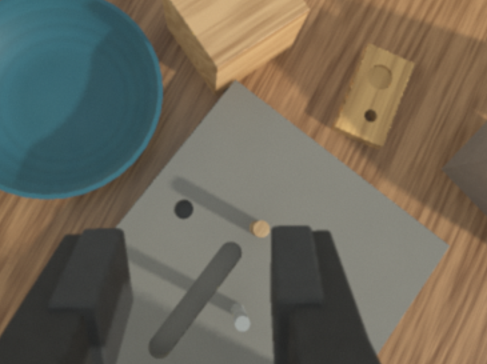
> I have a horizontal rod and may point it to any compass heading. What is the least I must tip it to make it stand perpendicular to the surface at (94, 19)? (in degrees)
42
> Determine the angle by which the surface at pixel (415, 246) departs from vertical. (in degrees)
90
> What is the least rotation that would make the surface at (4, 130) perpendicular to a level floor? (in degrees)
63
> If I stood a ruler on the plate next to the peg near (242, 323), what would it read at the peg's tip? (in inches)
2
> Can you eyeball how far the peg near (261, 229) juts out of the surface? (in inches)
1
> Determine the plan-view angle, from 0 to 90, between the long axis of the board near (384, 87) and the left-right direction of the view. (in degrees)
67
